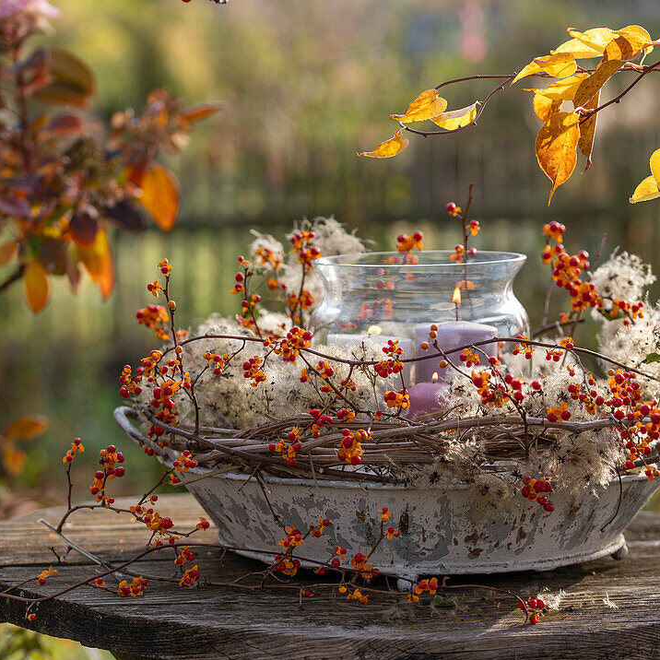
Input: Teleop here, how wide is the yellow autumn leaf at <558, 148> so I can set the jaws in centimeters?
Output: 2.8 centimetres.
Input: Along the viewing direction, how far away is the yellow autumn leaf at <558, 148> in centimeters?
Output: 101.0 centimetres.
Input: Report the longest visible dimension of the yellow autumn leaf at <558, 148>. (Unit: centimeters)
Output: 6.4 centimetres.
